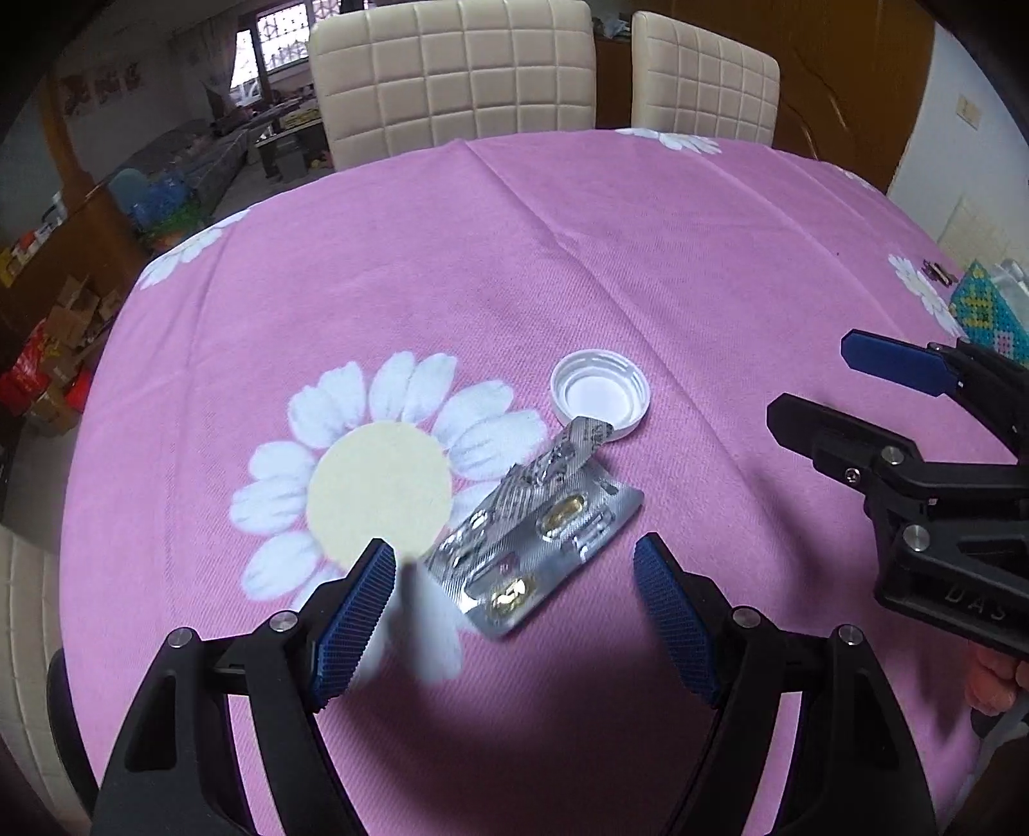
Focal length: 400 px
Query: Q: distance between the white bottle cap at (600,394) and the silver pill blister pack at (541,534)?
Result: Approx. 6.3 cm
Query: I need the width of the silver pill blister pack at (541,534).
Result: Approx. 3.8 cm
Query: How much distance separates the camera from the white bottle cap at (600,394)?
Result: Approx. 15.7 cm
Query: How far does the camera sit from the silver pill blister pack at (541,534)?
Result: Approx. 13.0 cm
